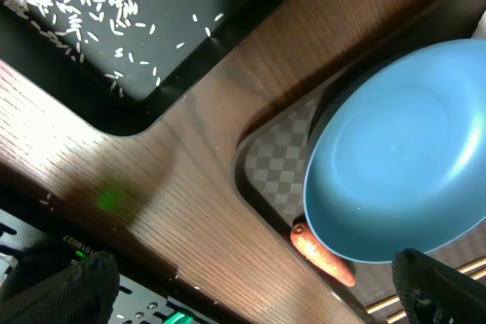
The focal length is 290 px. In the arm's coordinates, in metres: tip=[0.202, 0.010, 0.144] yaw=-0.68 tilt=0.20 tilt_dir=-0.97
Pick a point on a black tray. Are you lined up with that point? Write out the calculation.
Black tray: at (171, 54)
Spot straight below the gripper: (214, 110)
Gap right in the image ~ -0.027 m
Gap up in the image ~ 0.043 m
Image right, in the arm's axes = (cos(yaw), sin(yaw)) = (cos(-0.68), sin(-0.68)) = (0.778, -0.629)
Image up, in the arm's axes = (-sin(yaw), cos(yaw)) = (0.629, 0.778)
Move = gap right * image right + gap up * image up = -0.027 * (0.778, -0.629) + 0.043 * (0.629, 0.778) = (0.006, 0.050) m
Goal = tip + move = (0.202, 0.010) + (0.006, 0.050) = (0.208, 0.060) m
Length of the move = sqrt(0.006**2 + 0.050**2) = 0.050 m
Lined up (within 0.02 m)? 0.050 >= 0.02, so no
